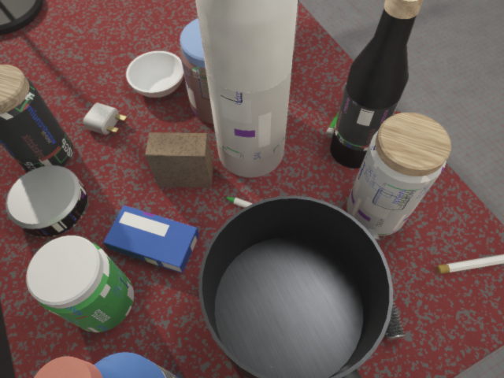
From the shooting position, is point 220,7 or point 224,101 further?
point 224,101

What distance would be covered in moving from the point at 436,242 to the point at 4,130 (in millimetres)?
503

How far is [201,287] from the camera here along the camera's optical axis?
0.36m

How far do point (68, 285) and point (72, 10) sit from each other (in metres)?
0.55

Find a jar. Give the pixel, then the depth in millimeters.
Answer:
[79, 283], 343 millimeters

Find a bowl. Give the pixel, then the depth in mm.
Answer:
(155, 73), 612 mm

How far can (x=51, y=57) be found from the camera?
0.64 metres

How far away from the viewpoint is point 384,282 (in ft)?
1.20

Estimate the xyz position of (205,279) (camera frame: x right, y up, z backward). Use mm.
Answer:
(-43, -84, -378)

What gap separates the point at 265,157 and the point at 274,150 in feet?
0.04

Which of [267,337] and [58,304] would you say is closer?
[58,304]

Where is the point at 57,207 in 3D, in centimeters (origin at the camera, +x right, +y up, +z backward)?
(-22.3, -2.1, -46.5)

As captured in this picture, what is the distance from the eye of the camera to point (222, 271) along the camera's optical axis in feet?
1.46

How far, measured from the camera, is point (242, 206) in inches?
19.61

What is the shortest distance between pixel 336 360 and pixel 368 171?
7.58 inches

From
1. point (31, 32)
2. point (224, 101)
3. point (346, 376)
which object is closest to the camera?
point (346, 376)

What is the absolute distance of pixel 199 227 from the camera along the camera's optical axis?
488 millimetres

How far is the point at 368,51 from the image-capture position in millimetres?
394

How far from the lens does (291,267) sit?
0.46 meters
